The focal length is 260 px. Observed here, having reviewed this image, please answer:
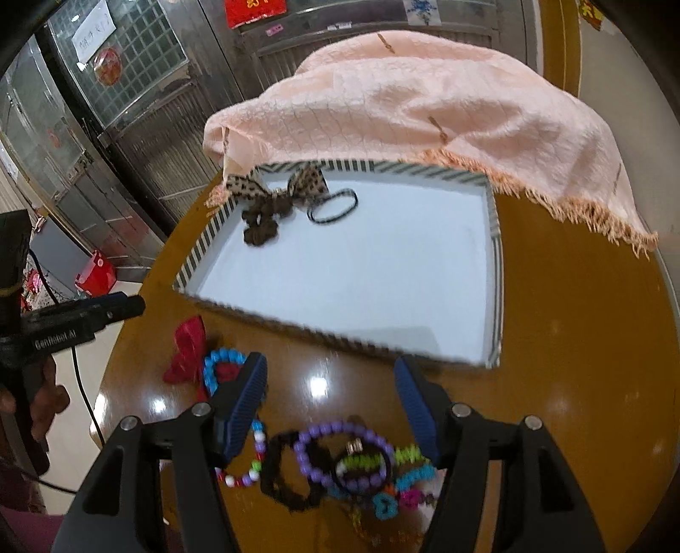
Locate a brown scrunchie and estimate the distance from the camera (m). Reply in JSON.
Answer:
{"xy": [260, 230], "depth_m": 0.301}

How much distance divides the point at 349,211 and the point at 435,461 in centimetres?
28.0

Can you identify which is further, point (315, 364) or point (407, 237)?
point (407, 237)

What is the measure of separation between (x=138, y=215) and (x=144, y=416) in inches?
50.02

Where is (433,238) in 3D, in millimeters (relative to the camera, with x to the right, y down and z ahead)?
(110, -55, 256)

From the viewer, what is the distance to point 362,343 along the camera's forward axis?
186 mm

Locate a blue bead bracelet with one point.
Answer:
(217, 366)

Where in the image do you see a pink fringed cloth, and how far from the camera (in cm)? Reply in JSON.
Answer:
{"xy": [425, 115], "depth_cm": 30.8}

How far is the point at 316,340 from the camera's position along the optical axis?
0.23m

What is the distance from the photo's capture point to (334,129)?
35.4 centimetres

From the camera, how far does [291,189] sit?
31.5cm

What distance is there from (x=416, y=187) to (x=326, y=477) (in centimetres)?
32.5

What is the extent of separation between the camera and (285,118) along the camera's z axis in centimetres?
34.8

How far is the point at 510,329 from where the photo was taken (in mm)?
190

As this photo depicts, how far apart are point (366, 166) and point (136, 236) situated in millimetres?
1635

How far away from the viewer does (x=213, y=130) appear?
36.6 centimetres

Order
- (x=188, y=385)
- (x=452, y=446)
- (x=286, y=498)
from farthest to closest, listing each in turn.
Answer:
(x=188, y=385) → (x=286, y=498) → (x=452, y=446)

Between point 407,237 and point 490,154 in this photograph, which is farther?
point 490,154

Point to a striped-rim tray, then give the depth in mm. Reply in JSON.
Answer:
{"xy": [340, 336], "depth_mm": 188}

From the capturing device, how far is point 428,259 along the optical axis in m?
0.25

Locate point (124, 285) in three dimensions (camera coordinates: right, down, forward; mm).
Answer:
(-1819, -51, 1801)

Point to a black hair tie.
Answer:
[334,209]

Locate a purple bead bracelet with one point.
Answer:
(340, 460)
